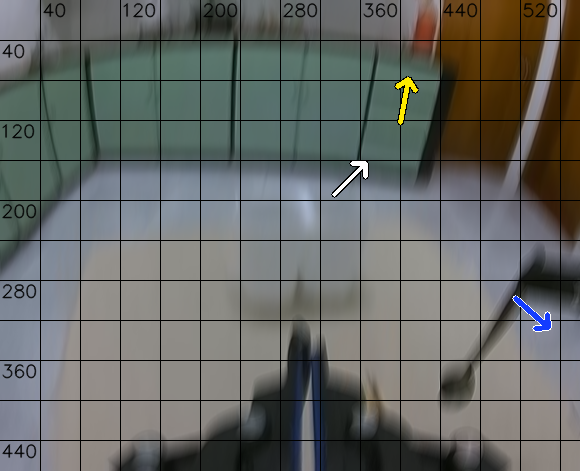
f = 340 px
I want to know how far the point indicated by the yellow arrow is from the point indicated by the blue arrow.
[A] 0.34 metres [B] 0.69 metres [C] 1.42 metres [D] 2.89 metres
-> [C] 1.42 metres
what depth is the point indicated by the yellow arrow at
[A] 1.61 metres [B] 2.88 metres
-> [A] 1.61 metres
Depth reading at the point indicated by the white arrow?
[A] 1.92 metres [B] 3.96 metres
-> [A] 1.92 metres
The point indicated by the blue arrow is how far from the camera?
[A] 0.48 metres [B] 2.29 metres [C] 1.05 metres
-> [C] 1.05 metres
